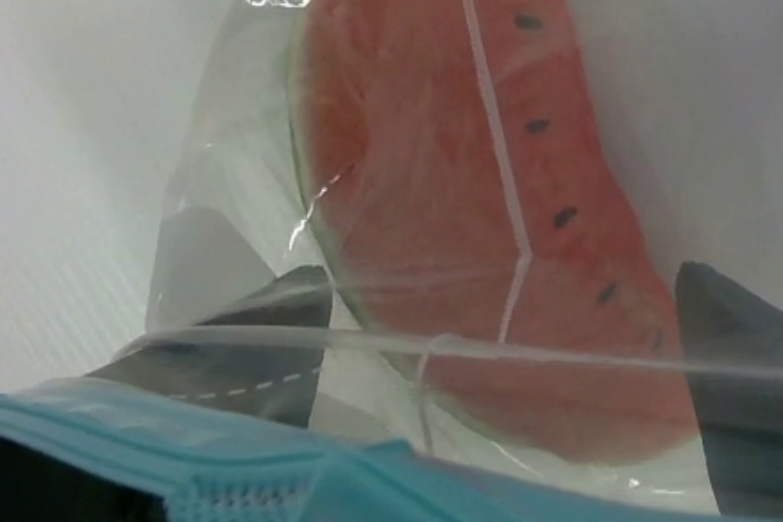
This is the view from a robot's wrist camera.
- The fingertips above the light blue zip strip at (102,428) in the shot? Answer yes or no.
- yes
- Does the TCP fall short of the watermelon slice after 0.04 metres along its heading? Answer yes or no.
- no
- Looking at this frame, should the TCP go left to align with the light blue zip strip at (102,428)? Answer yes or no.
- yes
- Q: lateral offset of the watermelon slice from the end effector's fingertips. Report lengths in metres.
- 0.005 metres to the left
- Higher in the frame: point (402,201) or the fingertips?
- point (402,201)
